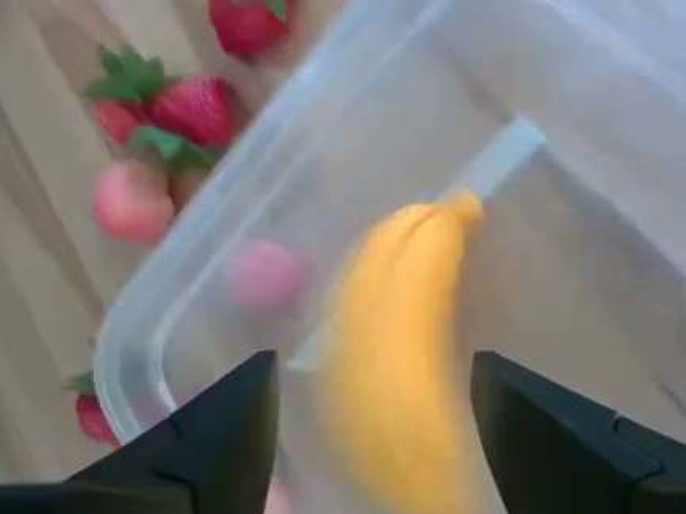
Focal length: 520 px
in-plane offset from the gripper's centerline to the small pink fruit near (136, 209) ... left 3.6 inches and up 0.5 inches
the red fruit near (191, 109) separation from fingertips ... 5.2 inches
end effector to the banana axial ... 1.2 inches
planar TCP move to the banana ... right 0.2 inches and down 1.1 inches
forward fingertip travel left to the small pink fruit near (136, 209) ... 4.1 inches
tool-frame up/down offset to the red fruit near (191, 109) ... up 2.0 inches
